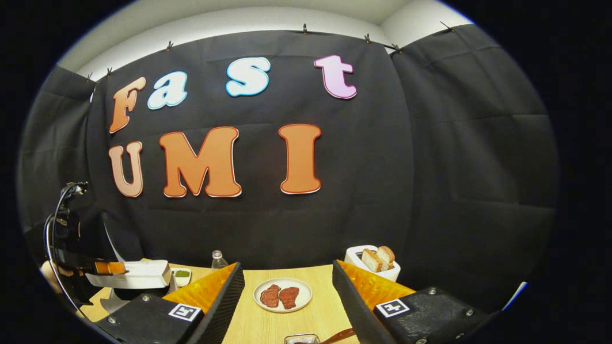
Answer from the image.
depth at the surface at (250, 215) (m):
0.682
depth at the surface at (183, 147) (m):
0.604
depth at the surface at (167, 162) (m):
0.595
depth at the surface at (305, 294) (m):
0.484
